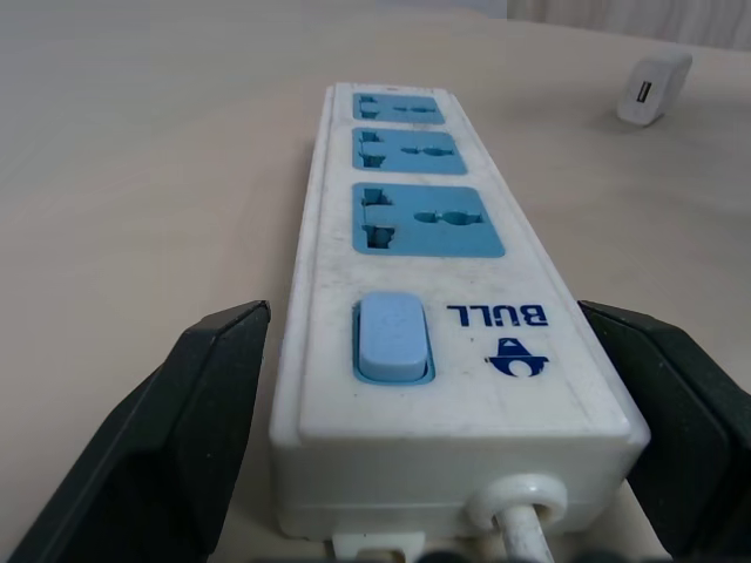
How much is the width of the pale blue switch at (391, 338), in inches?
About 0.4 inches across.

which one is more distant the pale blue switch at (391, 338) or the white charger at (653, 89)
Probably the white charger.

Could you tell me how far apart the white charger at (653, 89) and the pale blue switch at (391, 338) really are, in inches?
They're about 10.6 inches apart.

